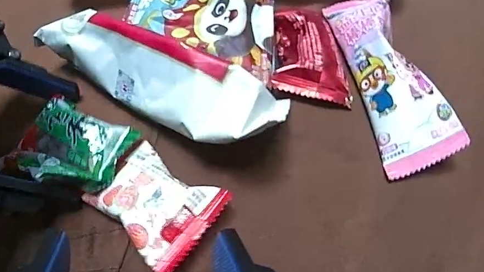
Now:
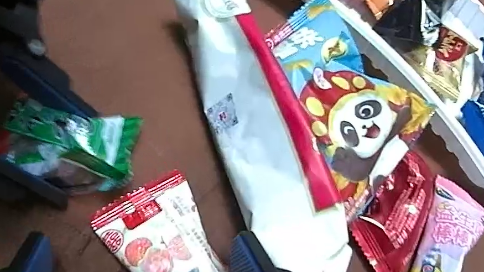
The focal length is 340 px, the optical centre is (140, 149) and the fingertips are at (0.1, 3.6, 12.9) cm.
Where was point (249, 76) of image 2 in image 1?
[120, 47]
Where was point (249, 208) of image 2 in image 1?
[181, 122]
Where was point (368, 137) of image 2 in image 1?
[231, 21]
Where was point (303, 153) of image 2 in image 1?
[184, 57]
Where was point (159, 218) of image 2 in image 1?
[126, 168]
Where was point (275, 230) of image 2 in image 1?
[205, 119]
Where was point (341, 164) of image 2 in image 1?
[226, 50]
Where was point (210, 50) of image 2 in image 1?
[87, 55]
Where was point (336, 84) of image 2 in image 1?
[187, 10]
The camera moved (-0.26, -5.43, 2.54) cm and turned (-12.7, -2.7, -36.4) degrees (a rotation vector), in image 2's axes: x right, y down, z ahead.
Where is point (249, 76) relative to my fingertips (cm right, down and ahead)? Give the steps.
In image 1: (120, 47)
Lens distortion: small
Corrected for the turn = (120, 47) rotated by (12.7, 2.7, 36.4) degrees = (230, -23)
Shift in y = -23 - 76 = -99 px
Pixels from centre = -23 - 149 = -172 px
Depth = (focal length * move down - pixels from centre * move ahead) / shift = (340 * (-5.43) - (-172) * 2.54) / (-99) = (-1846.2 - (-436.88)) / (-99) = -1409.32 / (-99) = 14.2 cm
Right of the camera ~ 4.8 cm
Down from the camera ~ -3.2 cm
From the fingertips = (right, down, depth) - fingertips = (4.8, -3.2, 14.2) - (0.1, 3.6, 12.9) = (4.7, -6.8, 1.3) cm
Would closing now pinch that exact spot? no
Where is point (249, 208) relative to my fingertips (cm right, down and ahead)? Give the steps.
In image 1: (181, 122)
Lens distortion: small
Corrected for the turn = (181, 122) rotated by (12.7, 2.7, 36.4) degrees = (230, 85)
Shift in y = 85 - 208 = -123 px
Pixels from centre = 85 - 149 = -64 px
Depth = (focal length * move down - pixels from centre * move ahead) / shift = (340 * (-5.43) - (-64) * 2.54) / (-123) = (-1846.2 - (-162.56)) / (-123) = -1683.64 / (-123) = 13.7 cm
Right of the camera ~ 4.6 cm
Down from the camera ~ 2.5 cm
From the fingertips = (right, down, depth) - fingertips = (4.6, 2.5, 13.7) - (0.1, 3.6, 12.9) = (4.5, -1.1, 0.8) cm
Would closing now pinch that exact spot? maybe
